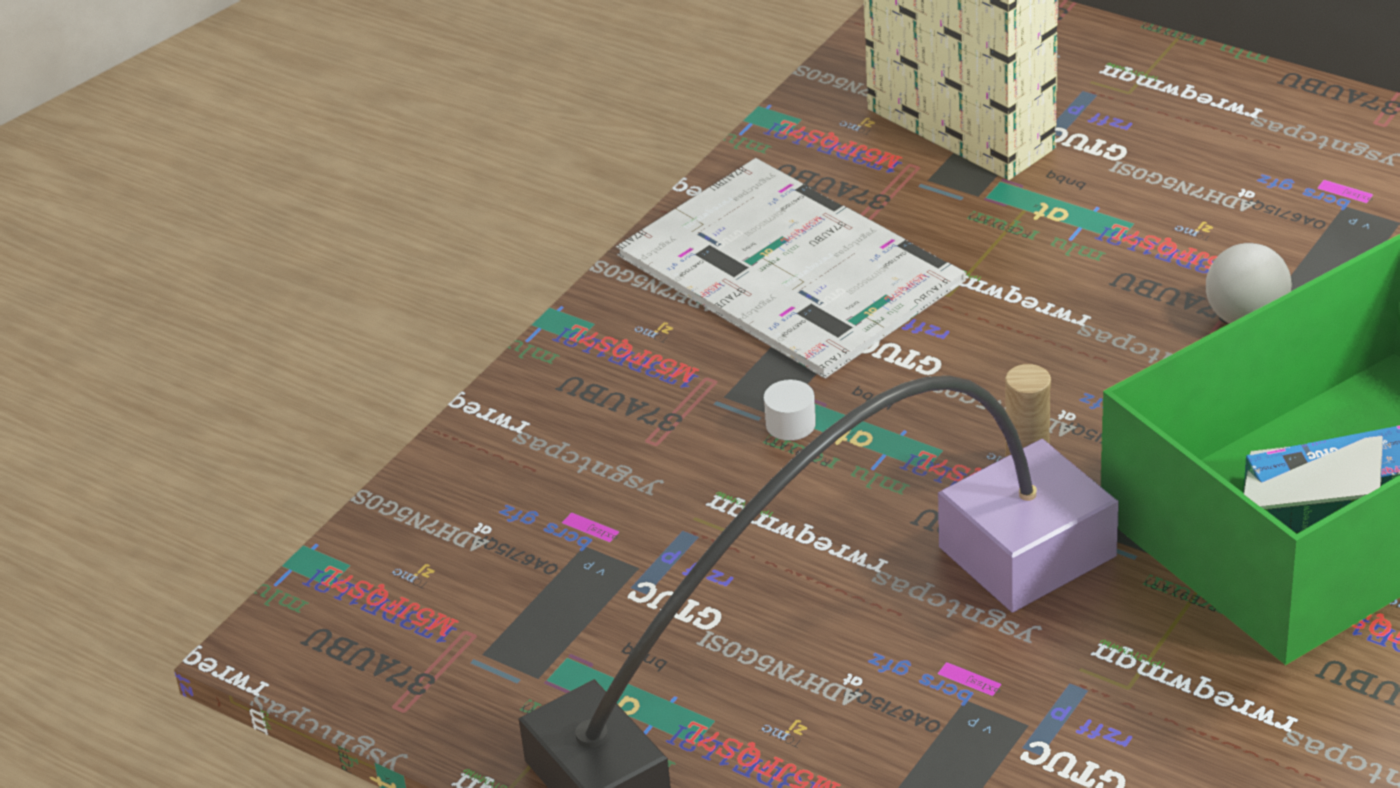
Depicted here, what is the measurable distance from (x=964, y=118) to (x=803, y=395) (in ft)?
1.210

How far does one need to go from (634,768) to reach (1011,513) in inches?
13.68

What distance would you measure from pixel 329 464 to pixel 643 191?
658 mm

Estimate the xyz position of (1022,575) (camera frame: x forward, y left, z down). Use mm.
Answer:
(2118, -230, 130)

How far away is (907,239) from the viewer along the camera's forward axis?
2481mm

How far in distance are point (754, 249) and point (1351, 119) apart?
54.1cm

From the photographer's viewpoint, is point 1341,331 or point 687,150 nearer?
point 1341,331

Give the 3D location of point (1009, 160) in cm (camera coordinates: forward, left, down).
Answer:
(252.1, -26.3, -19.8)

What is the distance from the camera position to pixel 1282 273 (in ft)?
7.638

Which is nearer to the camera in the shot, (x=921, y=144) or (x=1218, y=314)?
(x=1218, y=314)

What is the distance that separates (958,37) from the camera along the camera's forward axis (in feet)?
8.157

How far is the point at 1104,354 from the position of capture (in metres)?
2.350

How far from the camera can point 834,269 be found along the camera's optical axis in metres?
2.441

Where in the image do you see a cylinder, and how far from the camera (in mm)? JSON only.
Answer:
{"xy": [1029, 403], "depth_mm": 2200}

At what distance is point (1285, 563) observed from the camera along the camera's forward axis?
202.6 cm

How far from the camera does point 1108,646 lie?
82.89 inches

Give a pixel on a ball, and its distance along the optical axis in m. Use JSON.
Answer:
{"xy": [1245, 280], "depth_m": 2.319}

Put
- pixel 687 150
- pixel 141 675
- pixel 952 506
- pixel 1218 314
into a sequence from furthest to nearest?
pixel 687 150, pixel 141 675, pixel 1218 314, pixel 952 506

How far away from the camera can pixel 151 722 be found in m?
3.364
